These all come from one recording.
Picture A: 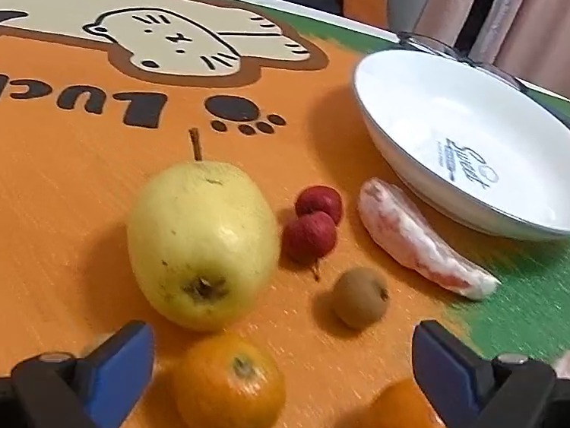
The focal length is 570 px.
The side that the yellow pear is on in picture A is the left.
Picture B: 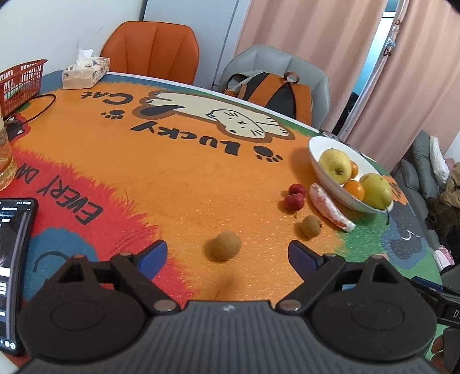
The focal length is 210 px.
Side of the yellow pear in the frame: right.
